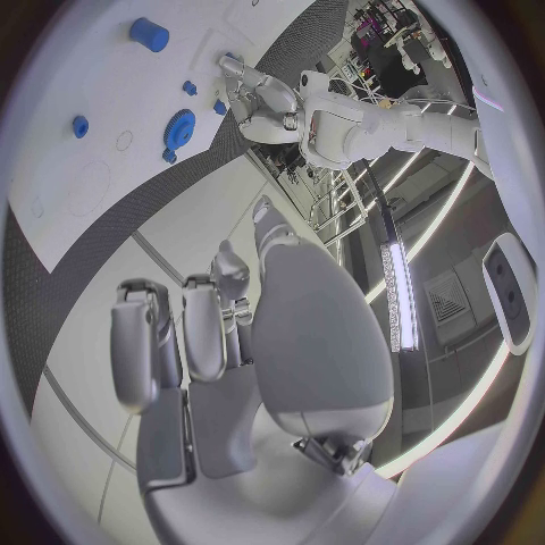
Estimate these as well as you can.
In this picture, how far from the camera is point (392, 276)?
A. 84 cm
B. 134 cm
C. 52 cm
C. 52 cm
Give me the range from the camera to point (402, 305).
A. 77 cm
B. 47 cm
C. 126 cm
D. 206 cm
B. 47 cm
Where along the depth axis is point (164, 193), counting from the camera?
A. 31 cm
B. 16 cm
A. 31 cm
